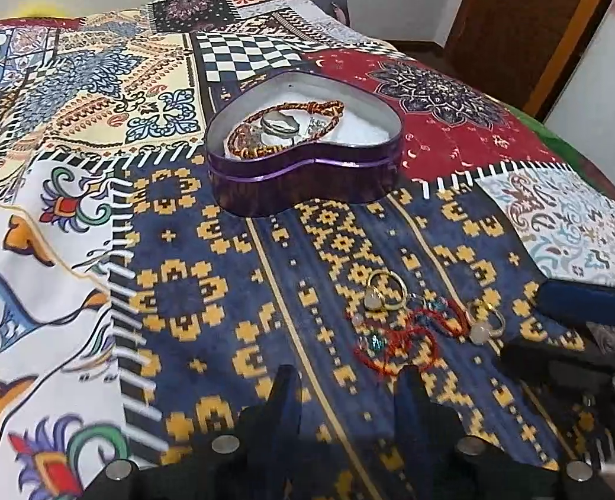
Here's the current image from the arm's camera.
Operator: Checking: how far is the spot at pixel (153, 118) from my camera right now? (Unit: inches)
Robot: 8.7
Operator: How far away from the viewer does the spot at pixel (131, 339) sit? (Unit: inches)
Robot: 4.5
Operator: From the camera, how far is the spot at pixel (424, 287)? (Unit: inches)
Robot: 5.9
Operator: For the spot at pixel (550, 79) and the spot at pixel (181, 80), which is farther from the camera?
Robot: spot at pixel (550, 79)
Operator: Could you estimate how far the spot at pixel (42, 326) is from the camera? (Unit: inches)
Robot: 4.6
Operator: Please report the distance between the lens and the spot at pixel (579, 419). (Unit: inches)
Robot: 4.0
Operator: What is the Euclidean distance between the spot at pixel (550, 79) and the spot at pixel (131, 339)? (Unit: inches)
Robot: 48.8
